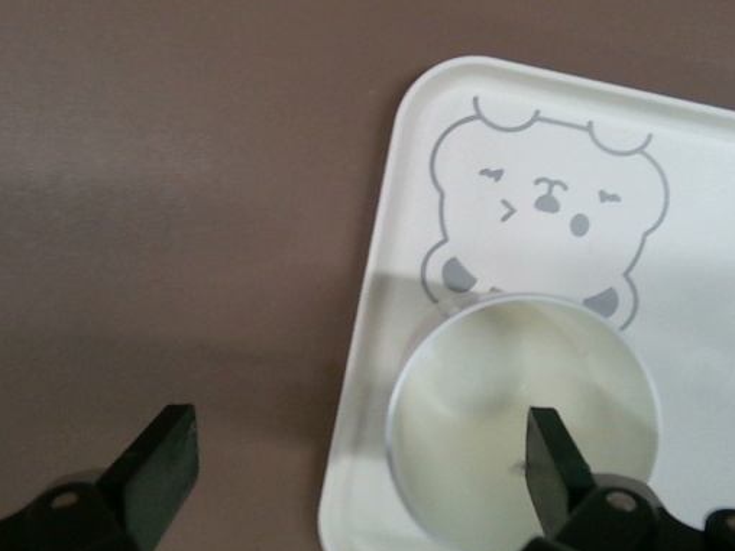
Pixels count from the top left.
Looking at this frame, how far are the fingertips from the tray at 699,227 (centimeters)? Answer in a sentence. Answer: The distance from the fingertips to the tray at 699,227 is 17.4cm.
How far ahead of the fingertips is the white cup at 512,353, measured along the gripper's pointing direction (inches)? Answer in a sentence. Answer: The along-axis distance from the fingertips to the white cup at 512,353 works out to 2.7in.
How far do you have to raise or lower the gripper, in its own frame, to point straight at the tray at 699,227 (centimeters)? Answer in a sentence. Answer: The up/down offset of the tray at 699,227 from the tool axis, in the tool frame, is 5.4cm up.
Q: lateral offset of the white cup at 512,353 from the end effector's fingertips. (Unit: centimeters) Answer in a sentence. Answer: The side offset from the fingertips to the white cup at 512,353 works out to 5.8cm right.
